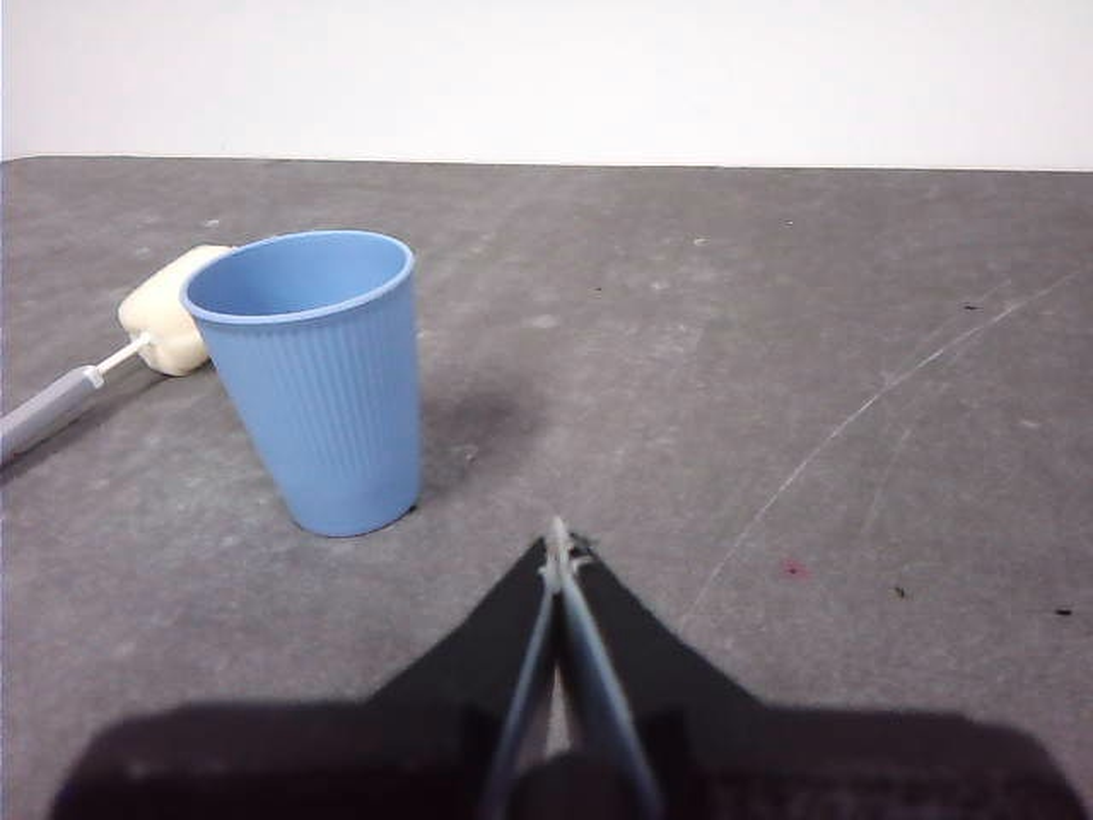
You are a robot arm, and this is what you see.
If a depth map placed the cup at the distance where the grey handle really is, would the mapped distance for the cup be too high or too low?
Too high.
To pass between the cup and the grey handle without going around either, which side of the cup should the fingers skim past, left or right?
Left.
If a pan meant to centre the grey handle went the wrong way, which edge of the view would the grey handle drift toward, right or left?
Left.
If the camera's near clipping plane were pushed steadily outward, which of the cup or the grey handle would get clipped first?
The cup.
